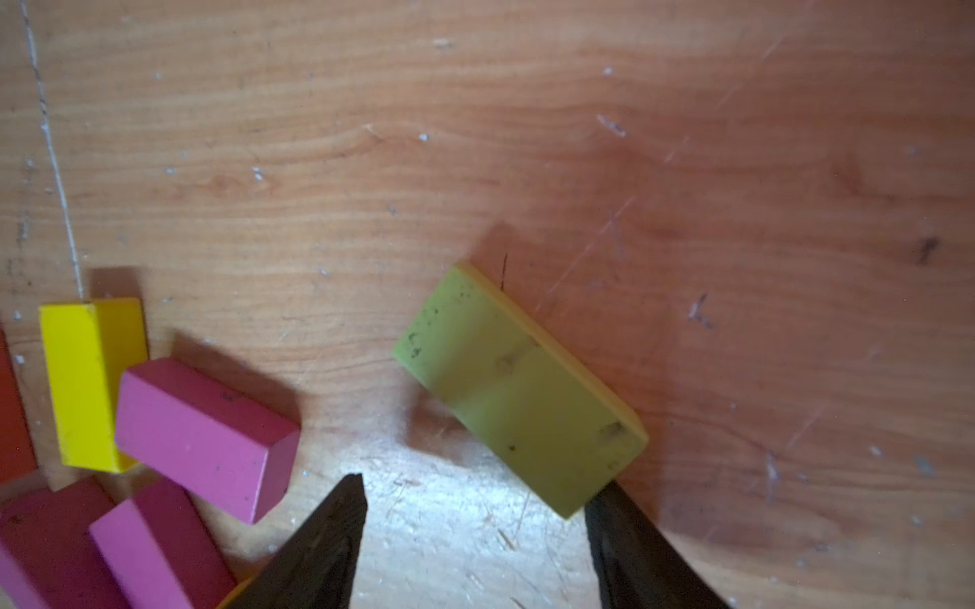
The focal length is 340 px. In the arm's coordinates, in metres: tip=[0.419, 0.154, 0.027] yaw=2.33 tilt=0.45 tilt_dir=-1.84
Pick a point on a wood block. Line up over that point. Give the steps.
Wood block: pixel (536, 407)
Where the gripper would land: (488, 472)
Error right in the image ≈ 0.016 m
Error up in the image ≈ 0.027 m
Image right, in the arm's axes = (cos(yaw), sin(yaw)) = (cos(2.33), sin(2.33)) = (-0.688, 0.725)
Image up, in the arm's axes = (-sin(yaw), cos(yaw)) = (-0.725, -0.688)
Move = error right * image right + error up * image up = 0.016 * (-0.688, 0.725) + 0.027 * (-0.725, -0.688) = (-0.031, -0.007) m
Target = tip + move = (0.419, 0.154) + (-0.031, -0.007) = (0.388, 0.147) m
Distance to move = sqrt((-0.031)^2 + (-0.007)^2) = 0.032 m
Lined up before moving (within 0.02 m)? 0.032 >= 0.02, so no
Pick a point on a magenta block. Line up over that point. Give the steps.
Magenta block: pixel (221, 445)
Where the gripper would land: (488, 472)
Error right in the image ≈ -0.084 m
Error up in the image ≈ 0.005 m
Image right, in the arm's axes = (cos(yaw), sin(yaw)) = (cos(2.33), sin(2.33)) = (-0.688, 0.725)
Image up, in the arm's axes = (-sin(yaw), cos(yaw)) = (-0.725, -0.688)
Move = error right * image right + error up * image up = -0.084 * (-0.688, 0.725) + 0.005 * (-0.725, -0.688) = (0.054, -0.064) m
Target = tip + move = (0.419, 0.154) + (0.054, -0.064) = (0.473, 0.090) m
Distance to move = sqrt(0.054^2 + (-0.064)^2) = 0.084 m
Lined up before moving (within 0.02 m)? 0.084 >= 0.02, so no
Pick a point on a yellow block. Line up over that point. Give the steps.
Yellow block: pixel (93, 335)
Where the gripper would land: (488, 472)
Error right in the image ≈ -0.137 m
Error up in the image ≈ 0.035 m
Image right, in the arm's axes = (cos(yaw), sin(yaw)) = (cos(2.33), sin(2.33)) = (-0.688, 0.725)
Image up, in the arm's axes = (-sin(yaw), cos(yaw)) = (-0.725, -0.688)
Move = error right * image right + error up * image up = -0.137 * (-0.688, 0.725) + 0.035 * (-0.725, -0.688) = (0.069, -0.123) m
Target = tip + move = (0.419, 0.154) + (0.069, -0.123) = (0.488, 0.031) m
Distance to move = sqrt(0.069^2 + (-0.123)^2) = 0.141 m
Lined up before moving (within 0.02 m)? 0.141 >= 0.02, so no
